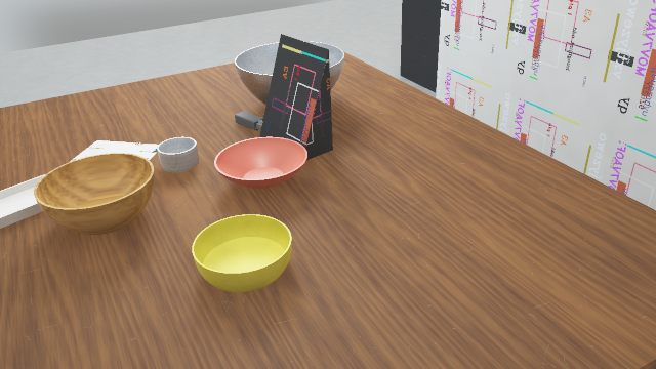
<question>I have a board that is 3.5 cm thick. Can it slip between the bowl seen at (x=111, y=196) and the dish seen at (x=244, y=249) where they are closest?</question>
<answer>yes</answer>
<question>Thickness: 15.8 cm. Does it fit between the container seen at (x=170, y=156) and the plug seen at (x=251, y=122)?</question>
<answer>no</answer>
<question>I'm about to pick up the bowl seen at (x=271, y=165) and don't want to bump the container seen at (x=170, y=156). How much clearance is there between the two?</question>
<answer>3.6 cm</answer>
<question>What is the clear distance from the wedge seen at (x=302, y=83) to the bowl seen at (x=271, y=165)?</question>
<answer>1.4 cm</answer>
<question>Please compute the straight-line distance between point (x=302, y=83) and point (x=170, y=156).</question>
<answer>15.4 cm</answer>
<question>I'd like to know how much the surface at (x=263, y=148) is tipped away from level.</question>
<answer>46 degrees</answer>
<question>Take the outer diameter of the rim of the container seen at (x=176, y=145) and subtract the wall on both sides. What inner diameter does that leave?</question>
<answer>3.7 cm</answer>
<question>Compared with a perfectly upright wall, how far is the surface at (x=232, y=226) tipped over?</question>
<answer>7 degrees</answer>
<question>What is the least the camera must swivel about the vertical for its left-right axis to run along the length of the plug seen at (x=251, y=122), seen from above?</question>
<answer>43 degrees</answer>
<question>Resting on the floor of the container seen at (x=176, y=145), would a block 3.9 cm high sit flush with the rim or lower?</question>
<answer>no</answer>
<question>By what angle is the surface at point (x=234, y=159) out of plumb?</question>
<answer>48 degrees</answer>
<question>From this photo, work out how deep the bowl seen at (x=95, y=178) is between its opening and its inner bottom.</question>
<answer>3.5 cm</answer>
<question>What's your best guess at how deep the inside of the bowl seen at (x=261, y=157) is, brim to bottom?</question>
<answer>2.2 cm</answer>
